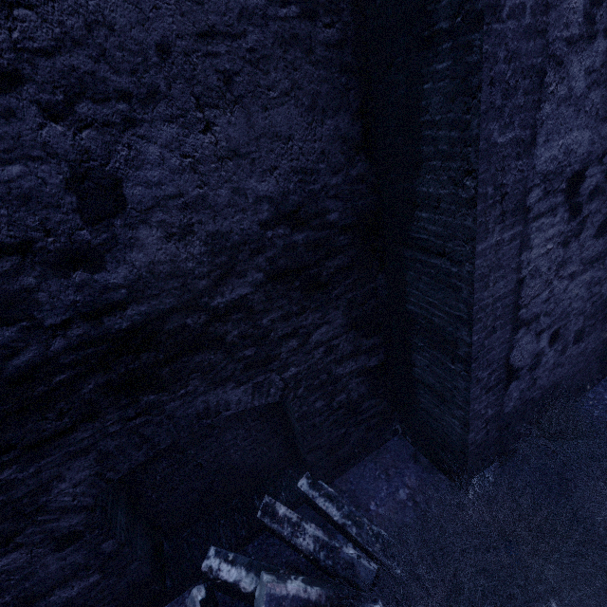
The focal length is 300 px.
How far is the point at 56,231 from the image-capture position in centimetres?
139

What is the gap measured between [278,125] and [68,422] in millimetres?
2022

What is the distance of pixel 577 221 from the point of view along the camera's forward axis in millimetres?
2129

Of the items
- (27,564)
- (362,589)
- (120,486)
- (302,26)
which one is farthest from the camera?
(120,486)

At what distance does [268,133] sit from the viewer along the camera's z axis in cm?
171

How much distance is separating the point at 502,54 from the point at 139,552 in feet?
12.3

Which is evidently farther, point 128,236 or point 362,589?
point 362,589

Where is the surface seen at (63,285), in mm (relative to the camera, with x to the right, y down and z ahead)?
(-1159, -85, 1463)

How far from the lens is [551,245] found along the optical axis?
6.79ft

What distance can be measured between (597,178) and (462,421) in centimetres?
196

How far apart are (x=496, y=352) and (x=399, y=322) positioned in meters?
0.74

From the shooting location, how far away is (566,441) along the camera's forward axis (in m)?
2.77

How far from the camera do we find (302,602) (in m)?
2.07

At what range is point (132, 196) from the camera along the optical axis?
4.88 ft

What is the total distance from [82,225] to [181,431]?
138cm

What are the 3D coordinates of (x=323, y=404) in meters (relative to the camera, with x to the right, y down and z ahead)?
(0.18, 0.88, 2.65)

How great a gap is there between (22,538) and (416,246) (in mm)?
2985

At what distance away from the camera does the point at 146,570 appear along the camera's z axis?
226 centimetres

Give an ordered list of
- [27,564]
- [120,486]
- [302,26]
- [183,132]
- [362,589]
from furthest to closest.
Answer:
1. [120,486]
2. [362,589]
3. [27,564]
4. [302,26]
5. [183,132]

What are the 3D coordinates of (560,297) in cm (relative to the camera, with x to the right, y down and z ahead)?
(200, -5, 236)

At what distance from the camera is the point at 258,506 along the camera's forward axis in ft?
9.44

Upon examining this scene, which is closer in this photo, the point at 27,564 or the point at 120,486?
the point at 27,564

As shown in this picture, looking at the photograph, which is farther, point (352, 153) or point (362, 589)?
point (362, 589)
